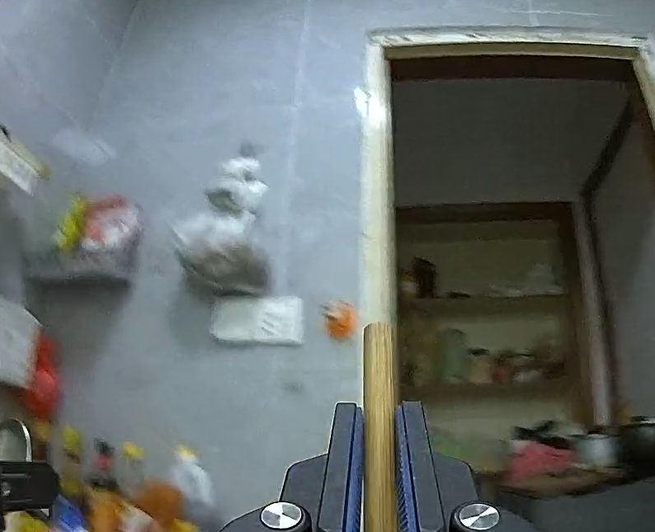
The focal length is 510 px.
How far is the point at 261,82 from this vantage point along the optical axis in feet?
3.927

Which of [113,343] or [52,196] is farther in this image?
[52,196]

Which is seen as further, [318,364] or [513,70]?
[513,70]

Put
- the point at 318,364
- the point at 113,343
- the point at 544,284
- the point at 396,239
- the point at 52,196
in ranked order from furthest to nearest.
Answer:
the point at 396,239 > the point at 544,284 > the point at 52,196 > the point at 113,343 > the point at 318,364

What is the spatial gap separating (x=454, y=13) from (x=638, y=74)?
0.514m

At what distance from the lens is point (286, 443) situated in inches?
34.89

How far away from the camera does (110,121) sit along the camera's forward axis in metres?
1.260

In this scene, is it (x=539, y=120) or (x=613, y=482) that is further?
(x=539, y=120)

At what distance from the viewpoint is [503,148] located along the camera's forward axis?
198.6cm

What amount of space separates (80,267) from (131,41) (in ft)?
2.635

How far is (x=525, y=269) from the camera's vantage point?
7.450 ft

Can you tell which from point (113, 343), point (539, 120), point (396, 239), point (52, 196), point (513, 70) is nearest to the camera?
point (113, 343)

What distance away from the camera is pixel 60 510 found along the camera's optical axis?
0.716m

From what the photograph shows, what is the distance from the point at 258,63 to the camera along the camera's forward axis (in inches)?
48.18

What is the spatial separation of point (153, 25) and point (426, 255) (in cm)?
159.1

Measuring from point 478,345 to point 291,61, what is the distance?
1.533 metres

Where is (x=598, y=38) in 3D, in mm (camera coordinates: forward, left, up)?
(1076, -682, 597)

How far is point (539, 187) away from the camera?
2.200 meters

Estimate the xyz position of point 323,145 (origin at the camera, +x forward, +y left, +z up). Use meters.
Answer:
(1.096, 0.010, 0.264)

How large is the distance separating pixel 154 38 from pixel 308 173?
29.08 inches

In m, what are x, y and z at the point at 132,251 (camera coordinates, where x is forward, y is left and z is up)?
(1.061, 0.430, 0.033)

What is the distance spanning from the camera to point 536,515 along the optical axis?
104.9cm

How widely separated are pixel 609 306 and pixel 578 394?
0.404m
